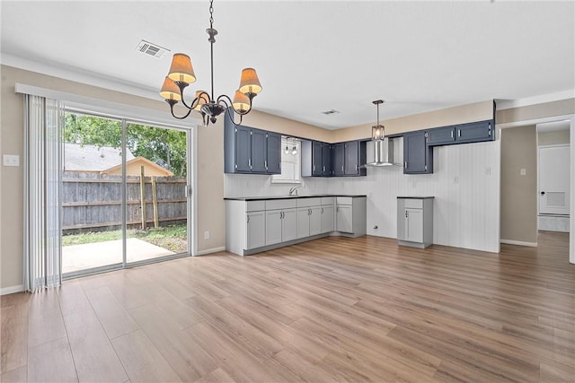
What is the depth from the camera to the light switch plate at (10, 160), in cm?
295.9
